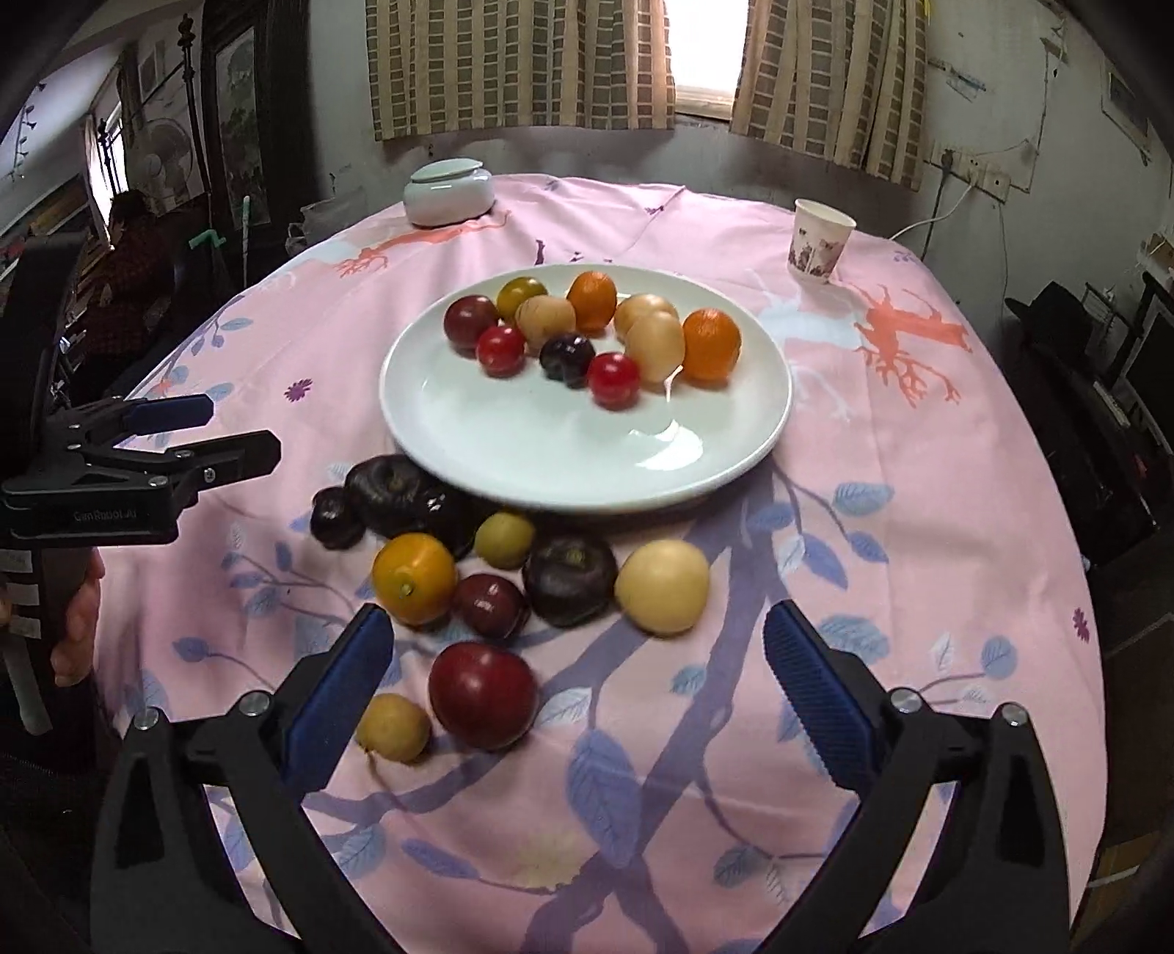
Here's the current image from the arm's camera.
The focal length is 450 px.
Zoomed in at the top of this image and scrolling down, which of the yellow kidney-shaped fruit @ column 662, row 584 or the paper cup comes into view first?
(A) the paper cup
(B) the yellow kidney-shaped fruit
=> A
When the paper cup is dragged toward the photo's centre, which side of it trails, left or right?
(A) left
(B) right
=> B
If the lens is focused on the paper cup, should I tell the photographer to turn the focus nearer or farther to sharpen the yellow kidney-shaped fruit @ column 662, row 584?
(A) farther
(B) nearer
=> B
